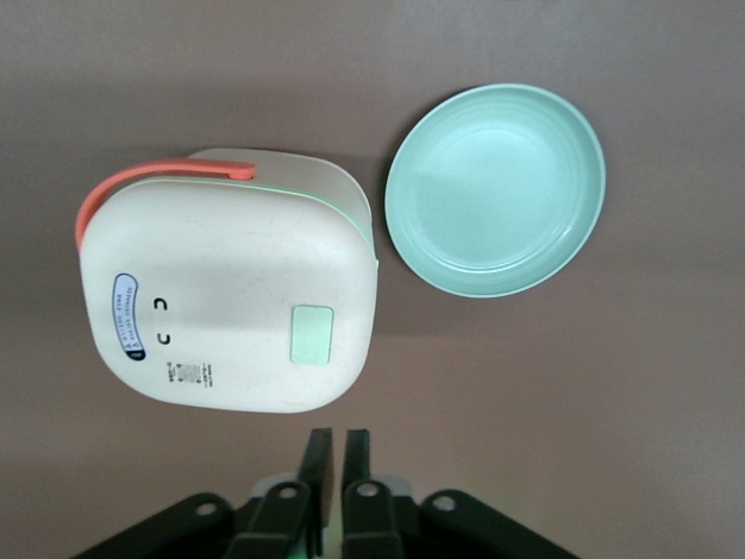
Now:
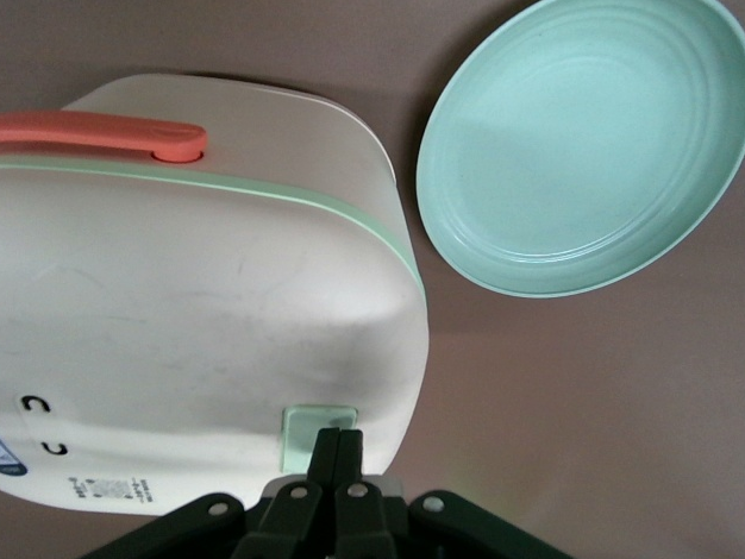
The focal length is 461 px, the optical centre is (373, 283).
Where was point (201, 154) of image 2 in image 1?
[252, 176]
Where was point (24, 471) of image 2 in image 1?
[143, 356]
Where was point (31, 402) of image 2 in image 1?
[158, 303]
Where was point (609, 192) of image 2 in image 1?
[525, 219]
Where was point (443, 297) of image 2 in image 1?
[416, 304]
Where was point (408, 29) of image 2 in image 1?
[376, 118]
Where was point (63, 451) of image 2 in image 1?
[168, 341]
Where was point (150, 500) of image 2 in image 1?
[211, 384]
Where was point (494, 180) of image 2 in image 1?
[441, 212]
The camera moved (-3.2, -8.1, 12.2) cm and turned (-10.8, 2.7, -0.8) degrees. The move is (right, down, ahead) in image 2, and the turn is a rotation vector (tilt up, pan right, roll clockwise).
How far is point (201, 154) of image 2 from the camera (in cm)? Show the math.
Same point in image 1: (252, 176)
Lens distortion: small
Without the rotation = (252, 176) rotated by (10.8, -2.7, 0.8) degrees = (222, 75)
Disparity in y = 75 - 154 = -79 px
Pixels from centre = 75 - 283 = -208 px
Depth = (focal length × move down - pixels from centre × move ahead) / disparity = (461 × (-8.1) - (-208) × 12.2) / (-79) = (-3734.1 - (-2537.6)) / (-79) = -1196.5 / (-79) = 15.1 cm
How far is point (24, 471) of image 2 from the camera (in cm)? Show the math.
Same point in image 1: (143, 356)
Lens distortion: small
Without the rotation = (143, 356) rotated by (10.8, -2.7, 0.8) degrees = (118, 266)
Disparity in y = 266 - 471 = -205 px
Pixels from centre = 266 - 283 = -17 px
Depth = (focal length × move down - pixels from centre × move ahead) / disparity = (461 × (-8.1) - (-17) × 12.2) / (-205) = (-3734.1 - (-207.4)) / (-205) = -3526.7 / (-205) = 17.2 cm
